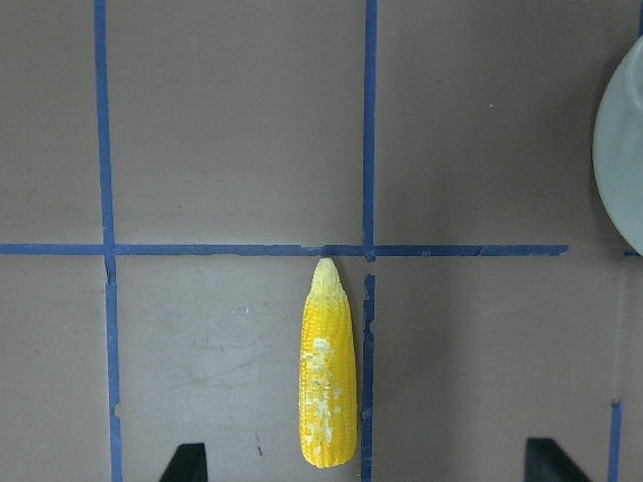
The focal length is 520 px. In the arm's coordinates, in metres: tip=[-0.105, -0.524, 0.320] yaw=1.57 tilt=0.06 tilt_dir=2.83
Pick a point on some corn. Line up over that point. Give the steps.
Corn: at (326, 376)
Where the gripper would land: (332, 312)
Error right in the picture ≈ -0.007 m
Error up in the picture ≈ -0.054 m
Picture right, in the arm's axes = (cos(yaw), sin(yaw)) = (cos(1.57), sin(1.57)) = (0.001, 1.000)
Picture up, in the arm's axes = (-sin(yaw), cos(yaw)) = (-1.000, 0.001)
Move = error right × picture right + error up × picture up = -0.007 × (0.001, 1.000) + (-0.054) × (-1.000, 0.001) = (0.054, -0.007) m
Target = tip + move = (-0.105, -0.524) + (0.054, -0.007) = (-0.051, -0.531) m
Length of the move = √(0.054² + (-0.007)²) = 0.054 m
Lined up already (within 0.02 m)? 0.054 ≥ 0.02, so no
